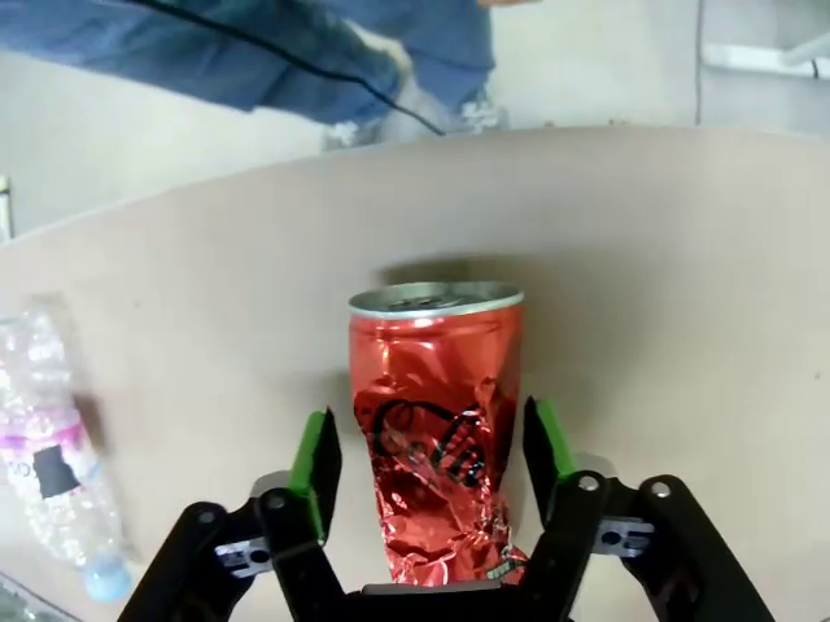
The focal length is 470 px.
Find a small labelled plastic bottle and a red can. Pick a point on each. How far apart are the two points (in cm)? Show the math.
Small labelled plastic bottle: at (53, 467), depth ≈ 17.6 cm
Red can: at (436, 346), depth ≈ 11.9 cm
Offset across the image ≈ 19.3 cm
Depth offset = 17.6 − 11.9 = 5.7 cm
Total distance = √(offset across the image² + depth offset²) = √(19.3² + 5.7²) = 20.1 cm
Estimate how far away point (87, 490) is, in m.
0.191
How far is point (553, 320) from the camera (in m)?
0.158
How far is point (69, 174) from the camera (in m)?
1.092
